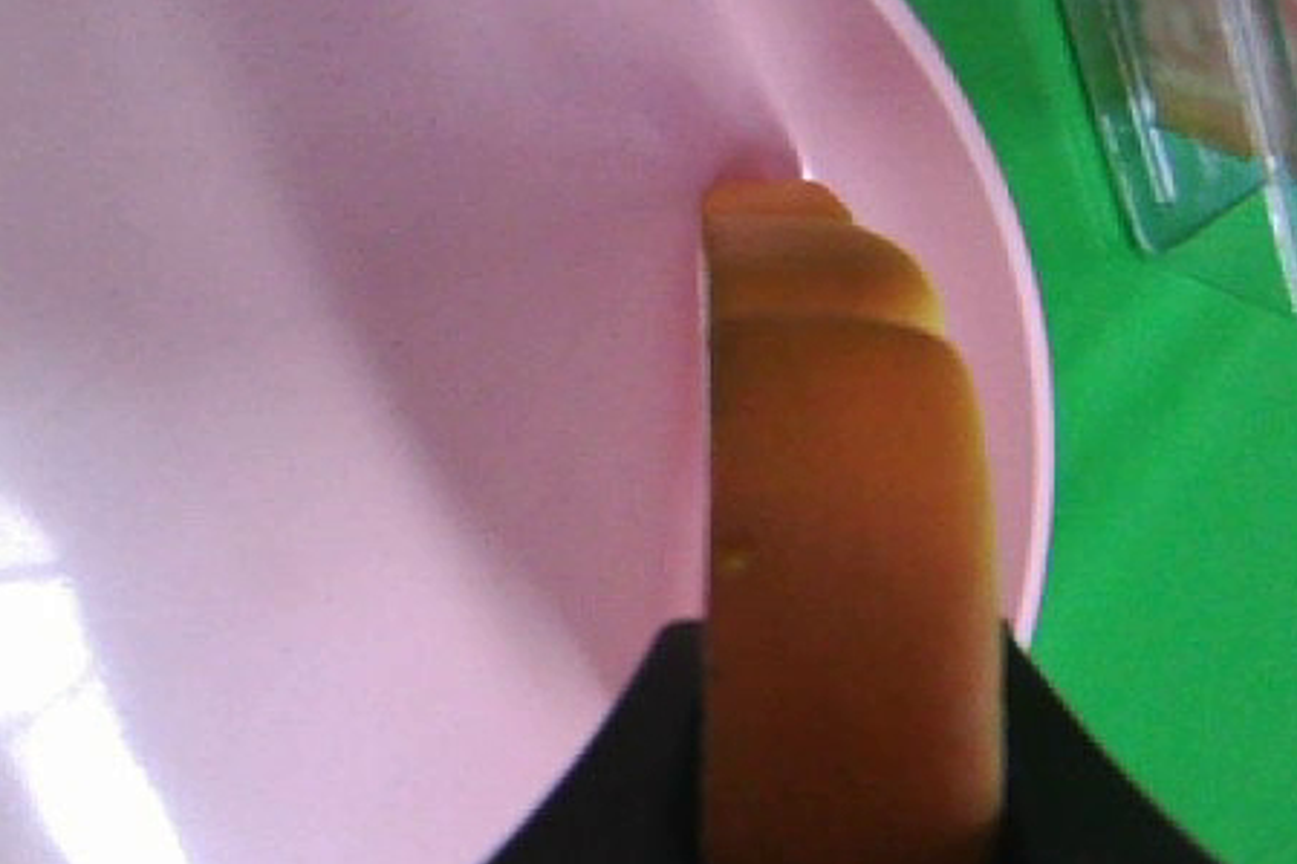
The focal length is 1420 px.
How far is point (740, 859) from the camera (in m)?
0.079
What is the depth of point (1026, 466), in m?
0.219
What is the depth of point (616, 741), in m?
0.095
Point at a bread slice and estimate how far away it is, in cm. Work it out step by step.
Pixel: (850, 683)
Edge pixels: (706, 644), (998, 644)
Size in the image = 998 − 706 = 292 px
True size ≈ 1.7 cm
Distance = focal length × true size / size in the image = 1420 × 1.7 / 292 = 8.3 cm
